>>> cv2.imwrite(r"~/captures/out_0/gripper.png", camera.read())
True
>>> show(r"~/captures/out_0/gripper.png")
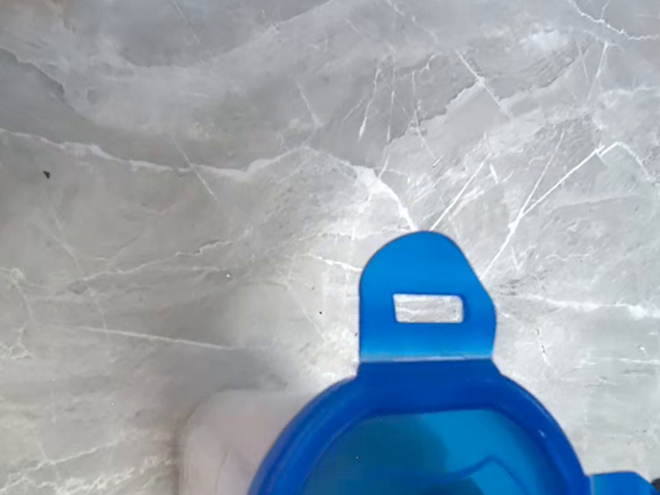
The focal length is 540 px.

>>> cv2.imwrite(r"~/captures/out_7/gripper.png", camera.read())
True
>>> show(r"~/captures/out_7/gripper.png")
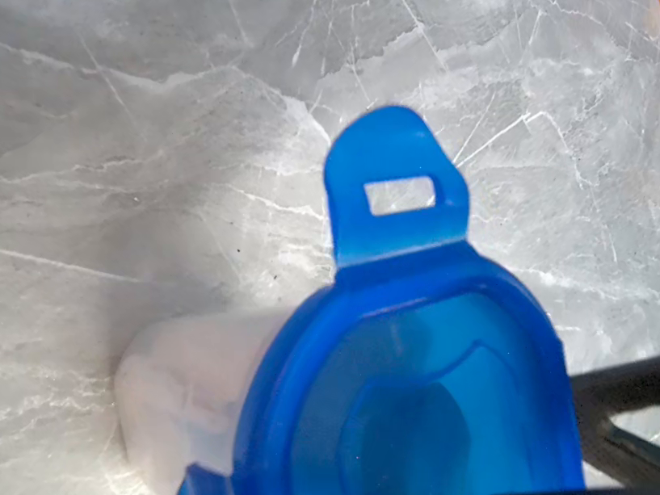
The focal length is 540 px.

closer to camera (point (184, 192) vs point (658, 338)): point (184, 192)
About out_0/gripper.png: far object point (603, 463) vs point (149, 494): point (603, 463)
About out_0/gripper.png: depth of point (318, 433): 9.9 centimetres
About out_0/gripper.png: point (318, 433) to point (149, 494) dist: 15.3 centimetres
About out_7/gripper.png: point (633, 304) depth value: 39.9 centimetres
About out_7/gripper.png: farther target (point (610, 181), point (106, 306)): point (610, 181)
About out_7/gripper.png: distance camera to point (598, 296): 37.8 centimetres
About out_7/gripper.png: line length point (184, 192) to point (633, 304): 33.6 centimetres
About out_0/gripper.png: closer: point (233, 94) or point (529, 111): point (233, 94)
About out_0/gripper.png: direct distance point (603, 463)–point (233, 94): 27.8 centimetres
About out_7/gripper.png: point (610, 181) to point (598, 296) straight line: 8.2 centimetres
